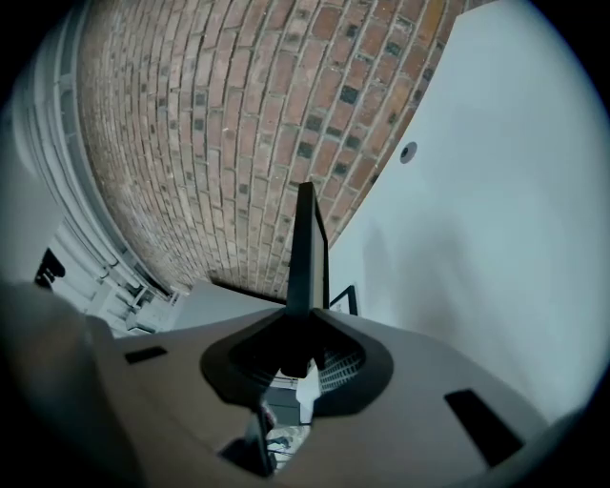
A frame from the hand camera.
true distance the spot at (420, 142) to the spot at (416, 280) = 11 in
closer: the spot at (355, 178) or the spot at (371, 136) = the spot at (371, 136)
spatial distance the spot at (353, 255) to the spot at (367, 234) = 3 in
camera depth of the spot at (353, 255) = 17 in
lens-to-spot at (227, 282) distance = 41 in
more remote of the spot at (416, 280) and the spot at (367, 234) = the spot at (367, 234)
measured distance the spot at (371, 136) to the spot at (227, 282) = 49 in
